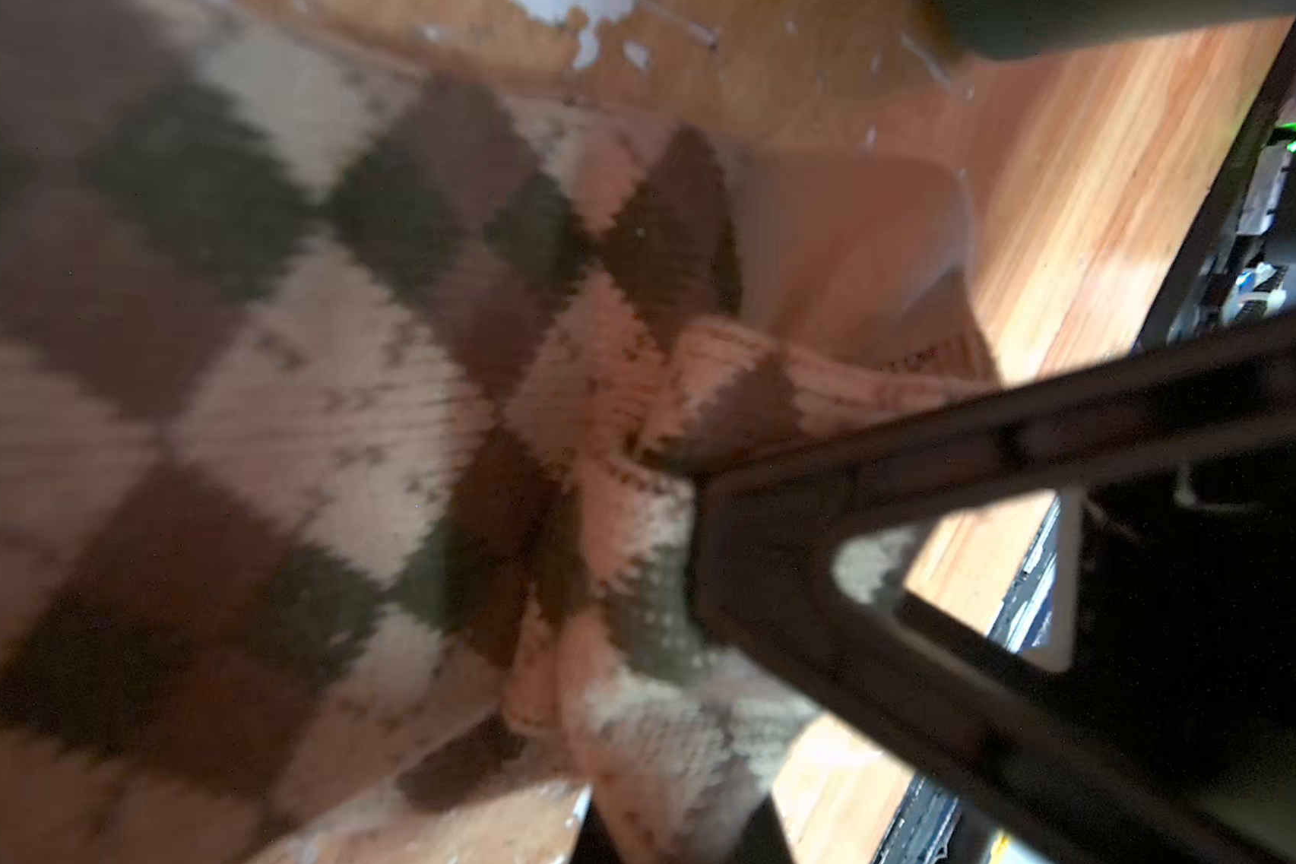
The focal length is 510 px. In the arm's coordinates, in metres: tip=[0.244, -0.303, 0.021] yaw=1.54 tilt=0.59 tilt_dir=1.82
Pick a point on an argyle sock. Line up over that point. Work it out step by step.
Argyle sock: pixel (371, 409)
Spot straight below the gripper: (636, 692)
Offset right in the image: about -0.037 m
Offset up in the image: about 0.061 m
Image right, in the arm's axes = (cos(yaw), sin(yaw)) = (cos(1.54), sin(1.54)) = (0.031, 1.000)
Image up, in the arm's axes = (-sin(yaw), cos(yaw)) = (-1.000, 0.031)
Move = offset right * image right + offset up * image up = -0.037 * (0.031, 1.000) + 0.061 * (-1.000, 0.031) = (-0.062, -0.035) m
Target = tip + move = (0.244, -0.303) + (-0.062, -0.035) = (0.182, -0.338) m
Distance to move = sqrt((-0.062)^2 + (-0.035)^2) = 0.071 m
Lined up already (within 0.02 m)? 0.071 >= 0.02, so no
